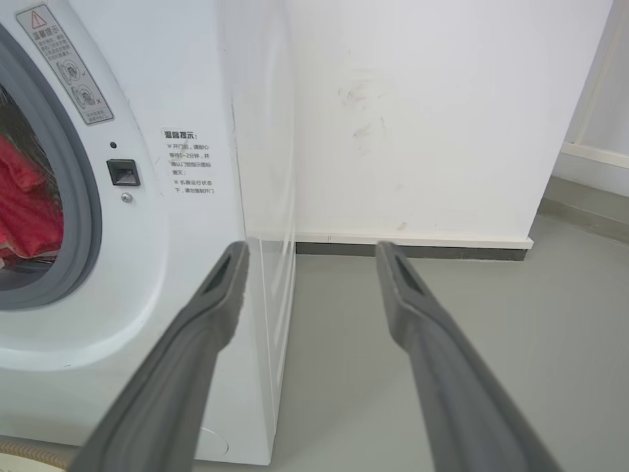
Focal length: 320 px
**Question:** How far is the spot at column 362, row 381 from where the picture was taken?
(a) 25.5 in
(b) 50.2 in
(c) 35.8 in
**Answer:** a

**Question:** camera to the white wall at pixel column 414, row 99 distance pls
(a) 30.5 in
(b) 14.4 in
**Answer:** a

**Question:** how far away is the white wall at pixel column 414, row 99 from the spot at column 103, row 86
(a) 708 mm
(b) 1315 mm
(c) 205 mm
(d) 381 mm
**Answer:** a

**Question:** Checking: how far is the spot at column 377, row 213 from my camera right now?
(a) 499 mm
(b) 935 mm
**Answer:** b

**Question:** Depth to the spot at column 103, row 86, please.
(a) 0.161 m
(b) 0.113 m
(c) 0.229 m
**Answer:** c

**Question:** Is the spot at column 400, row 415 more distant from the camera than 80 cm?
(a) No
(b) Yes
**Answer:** a

